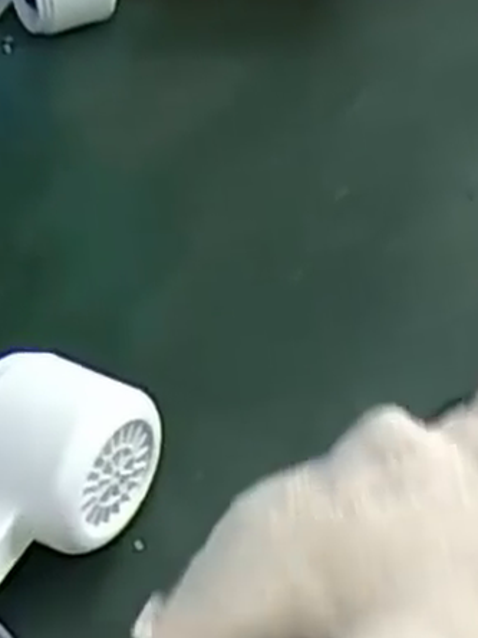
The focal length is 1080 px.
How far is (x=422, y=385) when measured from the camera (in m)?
0.568

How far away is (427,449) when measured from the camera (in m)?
0.266

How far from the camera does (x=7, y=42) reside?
686mm

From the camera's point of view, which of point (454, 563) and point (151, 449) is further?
point (151, 449)

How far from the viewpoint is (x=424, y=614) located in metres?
0.239

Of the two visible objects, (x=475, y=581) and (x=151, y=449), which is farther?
(x=151, y=449)

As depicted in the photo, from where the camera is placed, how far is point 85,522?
369mm

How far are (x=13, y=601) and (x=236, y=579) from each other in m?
0.130

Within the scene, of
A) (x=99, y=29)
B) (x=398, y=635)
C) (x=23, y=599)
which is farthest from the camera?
(x=99, y=29)

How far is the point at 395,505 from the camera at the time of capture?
255 mm

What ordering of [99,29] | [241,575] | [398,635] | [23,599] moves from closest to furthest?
[398,635], [241,575], [23,599], [99,29]

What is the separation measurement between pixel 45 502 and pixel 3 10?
459 mm

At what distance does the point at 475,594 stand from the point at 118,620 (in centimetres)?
16.6

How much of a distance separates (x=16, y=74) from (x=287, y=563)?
48.8 cm

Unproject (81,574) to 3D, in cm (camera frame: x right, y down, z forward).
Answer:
(-5.3, 8.5, 37.4)

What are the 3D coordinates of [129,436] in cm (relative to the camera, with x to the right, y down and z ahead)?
(-3.7, 3.9, 37.3)

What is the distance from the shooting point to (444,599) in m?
0.240

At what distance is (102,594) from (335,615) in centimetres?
14.4

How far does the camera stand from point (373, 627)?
23.8cm

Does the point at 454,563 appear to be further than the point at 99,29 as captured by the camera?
No

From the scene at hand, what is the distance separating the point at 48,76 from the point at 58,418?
1.193 ft

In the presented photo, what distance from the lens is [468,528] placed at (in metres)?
0.249

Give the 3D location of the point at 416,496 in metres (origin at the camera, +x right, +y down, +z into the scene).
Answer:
(0.042, 0.042, 0.255)
